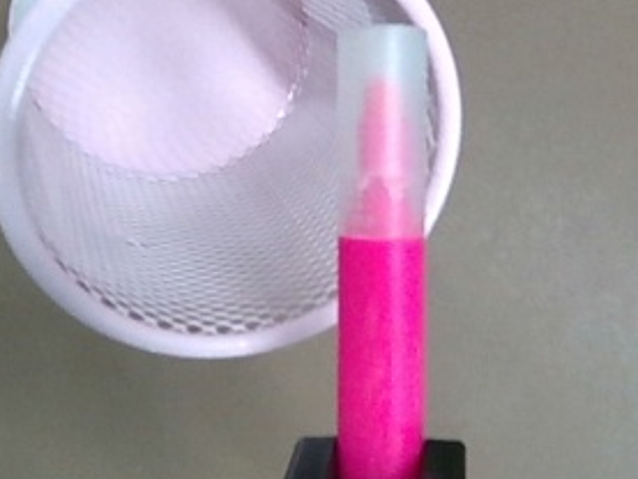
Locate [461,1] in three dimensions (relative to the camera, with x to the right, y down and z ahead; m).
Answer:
(0.046, -0.077, 0.279)

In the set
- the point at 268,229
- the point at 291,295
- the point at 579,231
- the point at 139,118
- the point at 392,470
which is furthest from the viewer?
the point at 579,231

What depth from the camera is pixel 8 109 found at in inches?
6.18

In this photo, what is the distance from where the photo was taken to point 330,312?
0.198 meters

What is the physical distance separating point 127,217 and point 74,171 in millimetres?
21

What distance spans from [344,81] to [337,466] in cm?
6.7

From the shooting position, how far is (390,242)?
0.494 ft

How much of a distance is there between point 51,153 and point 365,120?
0.113 meters

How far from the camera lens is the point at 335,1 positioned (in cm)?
22.8

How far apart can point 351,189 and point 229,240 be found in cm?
8.3

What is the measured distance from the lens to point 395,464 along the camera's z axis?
150 millimetres

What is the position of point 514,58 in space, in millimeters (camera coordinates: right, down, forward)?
(66, -61, 293)

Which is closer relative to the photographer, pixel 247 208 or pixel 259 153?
pixel 247 208

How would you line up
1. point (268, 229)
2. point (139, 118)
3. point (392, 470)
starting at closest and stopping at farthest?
point (392, 470) < point (268, 229) < point (139, 118)

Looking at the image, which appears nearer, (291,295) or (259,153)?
(291,295)

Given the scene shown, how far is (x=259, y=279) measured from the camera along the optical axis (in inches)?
8.41

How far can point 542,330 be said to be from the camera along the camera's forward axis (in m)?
0.343

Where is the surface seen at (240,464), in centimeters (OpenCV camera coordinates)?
(-2.6, 7.7, 32.2)

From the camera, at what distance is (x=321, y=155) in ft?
0.833

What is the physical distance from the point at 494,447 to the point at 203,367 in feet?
0.421

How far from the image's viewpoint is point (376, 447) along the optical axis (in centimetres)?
15.0

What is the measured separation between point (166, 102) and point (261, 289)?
78 mm
